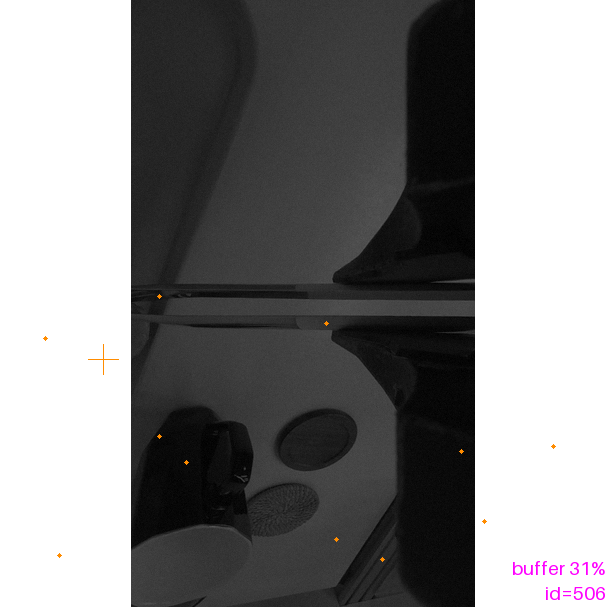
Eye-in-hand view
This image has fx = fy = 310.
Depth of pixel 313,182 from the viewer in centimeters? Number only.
21.5
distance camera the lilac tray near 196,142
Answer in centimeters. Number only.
18.5
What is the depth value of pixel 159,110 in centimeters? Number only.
17.3
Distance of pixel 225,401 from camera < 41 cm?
Yes
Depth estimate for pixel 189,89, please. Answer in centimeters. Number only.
17.2
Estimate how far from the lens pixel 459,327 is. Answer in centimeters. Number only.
10.5
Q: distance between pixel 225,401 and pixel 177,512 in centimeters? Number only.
10.5
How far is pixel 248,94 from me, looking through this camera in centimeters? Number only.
18.1
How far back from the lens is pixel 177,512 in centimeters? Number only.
18.4
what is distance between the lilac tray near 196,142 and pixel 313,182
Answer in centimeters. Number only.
7.9
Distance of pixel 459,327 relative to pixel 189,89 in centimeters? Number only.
18.7
